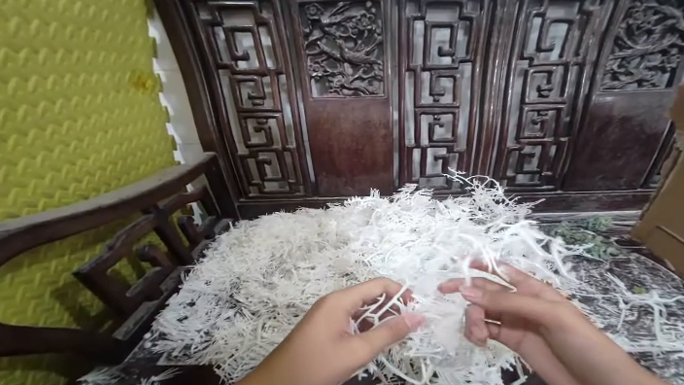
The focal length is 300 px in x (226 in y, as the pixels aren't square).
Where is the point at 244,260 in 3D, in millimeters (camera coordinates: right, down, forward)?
(-185, 173, 598)

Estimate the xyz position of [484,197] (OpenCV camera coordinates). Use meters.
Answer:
(0.317, 0.014, 0.644)

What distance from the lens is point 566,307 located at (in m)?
0.174

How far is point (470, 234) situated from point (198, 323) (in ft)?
1.613

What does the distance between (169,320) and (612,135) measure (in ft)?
3.136

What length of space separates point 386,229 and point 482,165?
0.304 m

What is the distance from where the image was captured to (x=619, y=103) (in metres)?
0.582

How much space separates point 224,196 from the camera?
75.8 cm

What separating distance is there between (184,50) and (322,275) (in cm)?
60.3

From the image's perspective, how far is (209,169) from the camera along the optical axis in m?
0.693

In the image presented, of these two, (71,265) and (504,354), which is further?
(71,265)

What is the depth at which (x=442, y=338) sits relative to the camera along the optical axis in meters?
0.218

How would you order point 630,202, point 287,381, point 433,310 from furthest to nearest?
1. point 630,202
2. point 433,310
3. point 287,381

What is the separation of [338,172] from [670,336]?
26.43 inches

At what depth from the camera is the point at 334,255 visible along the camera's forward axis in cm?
54.7

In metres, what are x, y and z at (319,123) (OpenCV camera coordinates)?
(-0.043, -0.189, 0.661)

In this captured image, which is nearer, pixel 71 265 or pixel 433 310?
pixel 433 310

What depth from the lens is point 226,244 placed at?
25.39 inches

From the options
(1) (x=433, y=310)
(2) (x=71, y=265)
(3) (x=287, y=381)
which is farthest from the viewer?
(2) (x=71, y=265)

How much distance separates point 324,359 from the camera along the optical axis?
18.8 centimetres

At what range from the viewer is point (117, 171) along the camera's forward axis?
0.591m

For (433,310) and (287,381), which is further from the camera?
(433,310)

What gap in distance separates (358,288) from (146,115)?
0.650 metres
